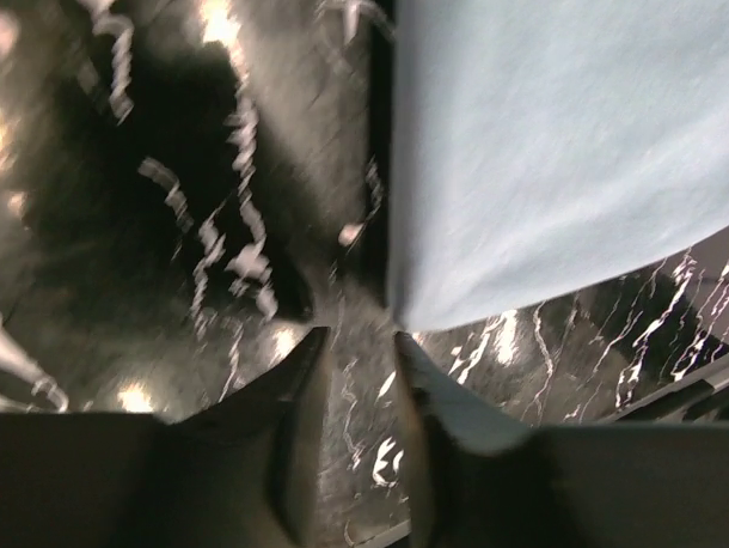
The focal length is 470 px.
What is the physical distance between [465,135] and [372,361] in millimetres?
89

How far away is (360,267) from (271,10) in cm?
7.6

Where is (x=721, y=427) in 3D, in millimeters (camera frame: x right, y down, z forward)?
(26, 11, 34)

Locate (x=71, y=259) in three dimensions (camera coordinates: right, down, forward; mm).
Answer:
(-70, -4, 111)

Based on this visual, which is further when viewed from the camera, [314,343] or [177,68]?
[314,343]

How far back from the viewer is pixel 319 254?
0.142 metres

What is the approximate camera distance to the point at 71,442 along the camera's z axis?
0.108 feet

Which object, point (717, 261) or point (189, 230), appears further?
point (717, 261)

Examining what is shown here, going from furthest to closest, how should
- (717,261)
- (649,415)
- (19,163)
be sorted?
(649,415), (717,261), (19,163)

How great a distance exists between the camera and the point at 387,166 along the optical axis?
0.449 feet

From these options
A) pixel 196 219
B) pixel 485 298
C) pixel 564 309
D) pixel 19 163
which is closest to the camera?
pixel 19 163

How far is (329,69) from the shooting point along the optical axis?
115 millimetres

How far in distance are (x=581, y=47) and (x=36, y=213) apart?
0.147 metres

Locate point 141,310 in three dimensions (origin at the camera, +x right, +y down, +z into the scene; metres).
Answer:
(-0.061, 0.010, 0.126)

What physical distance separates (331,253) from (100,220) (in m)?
0.063

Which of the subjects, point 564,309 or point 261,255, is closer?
point 261,255

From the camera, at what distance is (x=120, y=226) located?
11.2 cm

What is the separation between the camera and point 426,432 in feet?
0.242

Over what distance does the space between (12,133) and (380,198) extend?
90 mm

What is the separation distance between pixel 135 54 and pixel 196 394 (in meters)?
0.099

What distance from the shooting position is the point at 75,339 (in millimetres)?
122

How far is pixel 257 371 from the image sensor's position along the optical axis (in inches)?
6.11

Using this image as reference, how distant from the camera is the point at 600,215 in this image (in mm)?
174
